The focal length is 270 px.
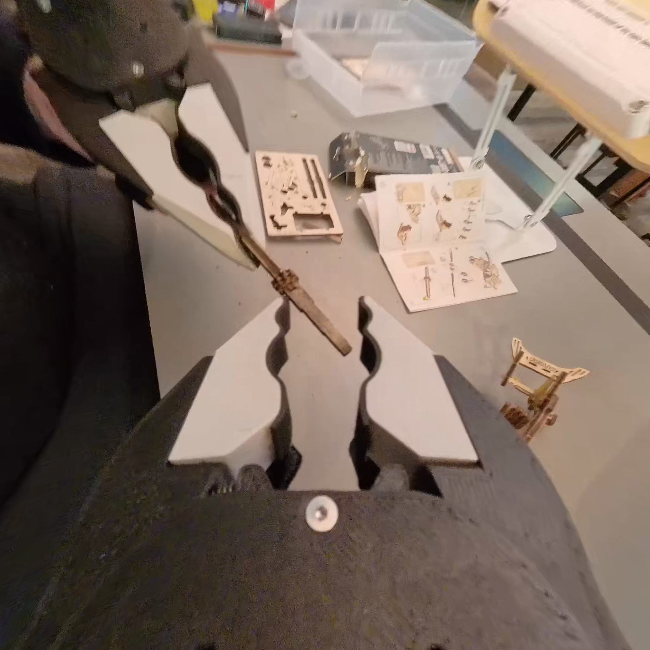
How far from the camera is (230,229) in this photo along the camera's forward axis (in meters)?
0.159

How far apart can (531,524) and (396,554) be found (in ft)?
0.093

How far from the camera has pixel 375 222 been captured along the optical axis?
343 millimetres

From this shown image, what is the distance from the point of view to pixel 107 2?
0.449ft

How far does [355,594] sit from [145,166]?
19.1cm

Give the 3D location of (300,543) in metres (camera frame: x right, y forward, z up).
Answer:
(-0.004, 0.046, -0.037)

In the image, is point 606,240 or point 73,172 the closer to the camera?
point 73,172

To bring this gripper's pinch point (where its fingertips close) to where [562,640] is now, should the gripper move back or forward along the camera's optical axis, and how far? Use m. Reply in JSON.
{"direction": "back", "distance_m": 0.115}

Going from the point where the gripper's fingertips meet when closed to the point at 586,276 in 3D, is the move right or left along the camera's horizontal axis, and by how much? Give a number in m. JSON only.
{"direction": "right", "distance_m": 0.379}

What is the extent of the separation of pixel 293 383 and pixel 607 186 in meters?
2.138

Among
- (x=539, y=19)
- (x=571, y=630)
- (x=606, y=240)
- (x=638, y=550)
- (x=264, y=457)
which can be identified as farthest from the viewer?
(x=606, y=240)

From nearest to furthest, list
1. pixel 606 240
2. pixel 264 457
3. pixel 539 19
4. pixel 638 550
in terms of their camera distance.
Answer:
1. pixel 264 457
2. pixel 638 550
3. pixel 539 19
4. pixel 606 240

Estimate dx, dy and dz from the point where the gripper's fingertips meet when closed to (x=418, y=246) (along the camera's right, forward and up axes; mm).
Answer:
(121, 202, 87)

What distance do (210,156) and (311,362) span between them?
0.174 metres

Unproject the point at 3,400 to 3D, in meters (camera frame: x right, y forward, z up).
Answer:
(-0.215, 0.183, -0.050)

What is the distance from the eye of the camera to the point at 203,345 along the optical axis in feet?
0.802

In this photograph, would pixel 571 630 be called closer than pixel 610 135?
Yes

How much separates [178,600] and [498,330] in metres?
0.358

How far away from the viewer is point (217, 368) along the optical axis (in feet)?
0.283

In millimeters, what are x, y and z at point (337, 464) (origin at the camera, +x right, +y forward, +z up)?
(10, 219, -112)

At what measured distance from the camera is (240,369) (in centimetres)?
8.6

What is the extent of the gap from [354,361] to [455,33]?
705mm

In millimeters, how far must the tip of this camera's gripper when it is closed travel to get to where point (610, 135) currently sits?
318

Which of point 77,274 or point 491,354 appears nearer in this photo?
point 77,274

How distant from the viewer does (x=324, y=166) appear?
0.406m

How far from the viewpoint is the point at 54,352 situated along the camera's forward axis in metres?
0.214

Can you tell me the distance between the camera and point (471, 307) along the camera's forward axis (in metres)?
0.327
